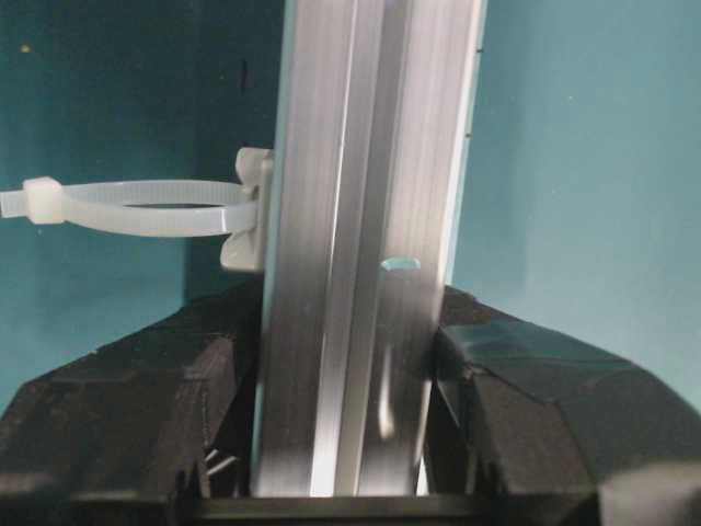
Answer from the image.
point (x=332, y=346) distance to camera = 11.4 centimeters
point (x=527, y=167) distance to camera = 16.5 centimeters
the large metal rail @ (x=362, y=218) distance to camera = 11.1 centimeters
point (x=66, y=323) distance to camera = 17.1 centimeters
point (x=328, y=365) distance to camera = 11.5 centimeters
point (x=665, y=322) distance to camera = 17.6 centimeters
